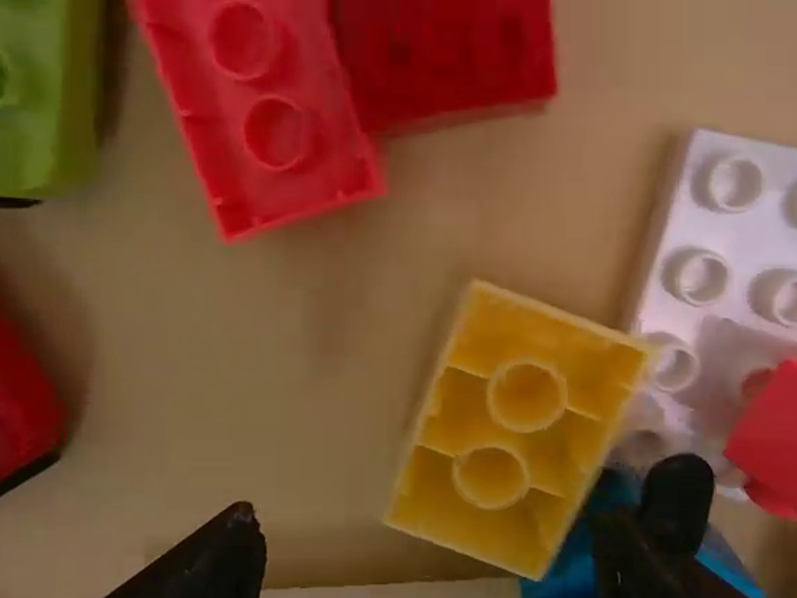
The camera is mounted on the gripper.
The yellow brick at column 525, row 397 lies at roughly 0.098 m from the camera.
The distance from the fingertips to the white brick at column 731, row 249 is 0.074 m.
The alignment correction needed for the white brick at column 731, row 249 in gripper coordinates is 0.054 m right and 0.045 m up.
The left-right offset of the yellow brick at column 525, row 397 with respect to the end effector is 0.018 m right.
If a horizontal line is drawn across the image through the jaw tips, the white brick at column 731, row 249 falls above it.
